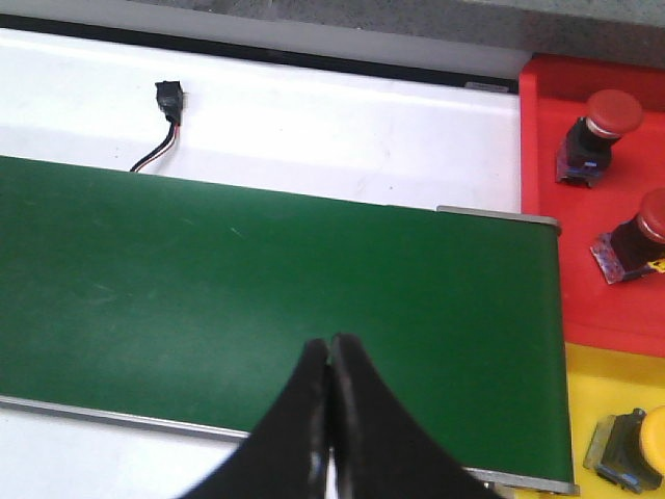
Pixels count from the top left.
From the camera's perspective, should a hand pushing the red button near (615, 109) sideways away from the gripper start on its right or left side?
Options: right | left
left
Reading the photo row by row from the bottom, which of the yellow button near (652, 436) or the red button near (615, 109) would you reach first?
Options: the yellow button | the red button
the yellow button
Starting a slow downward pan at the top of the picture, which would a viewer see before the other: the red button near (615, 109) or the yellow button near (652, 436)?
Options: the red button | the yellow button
the red button
